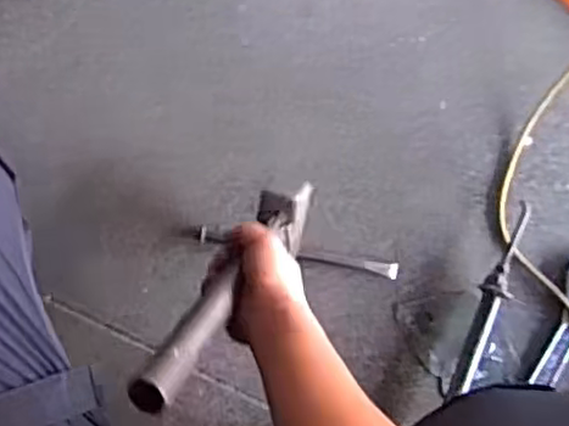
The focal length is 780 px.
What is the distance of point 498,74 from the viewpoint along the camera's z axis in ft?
3.08

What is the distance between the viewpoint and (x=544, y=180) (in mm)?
935

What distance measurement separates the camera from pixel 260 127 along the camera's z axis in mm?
932

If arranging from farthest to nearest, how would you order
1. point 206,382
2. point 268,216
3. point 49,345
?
point 206,382 > point 268,216 > point 49,345

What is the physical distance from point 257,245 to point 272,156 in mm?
233

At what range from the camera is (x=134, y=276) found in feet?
2.99

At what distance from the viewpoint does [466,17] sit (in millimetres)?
944

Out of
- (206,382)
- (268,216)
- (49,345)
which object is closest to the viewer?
(49,345)

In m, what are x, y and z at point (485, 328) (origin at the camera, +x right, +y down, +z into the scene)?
(0.229, 0.131, 0.886)

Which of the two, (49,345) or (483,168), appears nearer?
(49,345)

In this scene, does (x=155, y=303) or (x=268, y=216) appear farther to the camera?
(x=155, y=303)

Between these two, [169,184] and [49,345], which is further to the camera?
[169,184]

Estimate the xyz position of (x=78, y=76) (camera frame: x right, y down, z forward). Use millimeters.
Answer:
(-243, -162, 920)

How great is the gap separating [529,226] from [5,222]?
2.003ft

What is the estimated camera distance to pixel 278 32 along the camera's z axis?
929 mm

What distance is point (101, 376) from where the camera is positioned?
0.89 m

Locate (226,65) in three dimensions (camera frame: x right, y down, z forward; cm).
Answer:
(-7.0, -17.7, 92.8)

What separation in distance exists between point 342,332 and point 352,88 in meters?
0.29

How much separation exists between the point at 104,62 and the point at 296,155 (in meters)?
0.25

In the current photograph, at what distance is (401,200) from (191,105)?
0.27 m

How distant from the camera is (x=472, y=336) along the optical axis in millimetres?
892

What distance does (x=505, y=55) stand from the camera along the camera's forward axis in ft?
3.08

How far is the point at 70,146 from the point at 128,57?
12.6 cm
